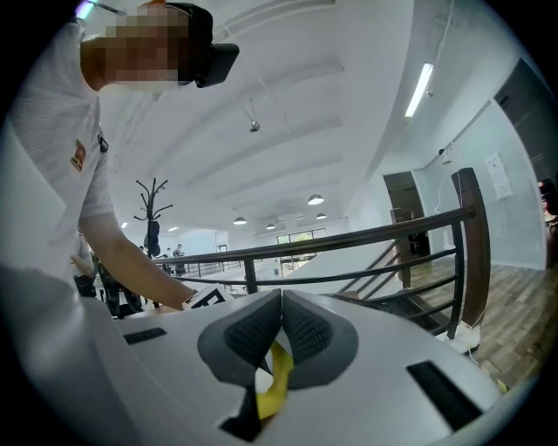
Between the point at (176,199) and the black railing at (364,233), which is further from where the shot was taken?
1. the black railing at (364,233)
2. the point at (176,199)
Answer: 2. the point at (176,199)
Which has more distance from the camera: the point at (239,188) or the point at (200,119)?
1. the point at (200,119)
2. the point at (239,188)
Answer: 2. the point at (239,188)
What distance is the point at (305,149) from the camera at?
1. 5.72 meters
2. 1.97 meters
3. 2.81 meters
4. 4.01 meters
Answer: 4. 4.01 meters
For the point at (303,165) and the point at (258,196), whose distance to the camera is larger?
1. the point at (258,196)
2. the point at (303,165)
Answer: 1. the point at (258,196)
